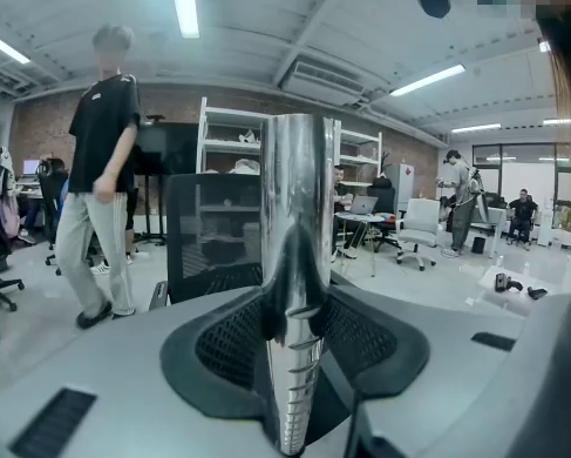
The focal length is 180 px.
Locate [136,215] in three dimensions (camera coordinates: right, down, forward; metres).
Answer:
(-2.388, -0.141, 2.406)

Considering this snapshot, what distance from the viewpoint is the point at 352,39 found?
58.09 inches

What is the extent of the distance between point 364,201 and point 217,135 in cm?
245.2

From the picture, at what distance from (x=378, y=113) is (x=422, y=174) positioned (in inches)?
109.17

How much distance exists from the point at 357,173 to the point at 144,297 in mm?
4022

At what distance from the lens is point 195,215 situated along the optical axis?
55.3 centimetres

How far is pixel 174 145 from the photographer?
6.705ft

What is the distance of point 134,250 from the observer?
1995 millimetres

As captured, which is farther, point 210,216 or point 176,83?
point 176,83

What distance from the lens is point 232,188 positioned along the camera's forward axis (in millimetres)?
628

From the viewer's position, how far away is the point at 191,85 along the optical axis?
2.220 metres

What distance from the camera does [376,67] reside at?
196.7 cm

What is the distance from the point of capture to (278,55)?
196.9 centimetres

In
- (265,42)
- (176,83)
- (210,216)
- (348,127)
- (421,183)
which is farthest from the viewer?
(421,183)

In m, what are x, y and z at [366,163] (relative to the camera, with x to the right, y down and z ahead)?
(1.683, -1.321, 3.306)

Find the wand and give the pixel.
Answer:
[297,244]

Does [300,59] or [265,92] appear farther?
[265,92]

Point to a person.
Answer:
[102,196]

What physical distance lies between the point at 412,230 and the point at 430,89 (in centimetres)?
281.7
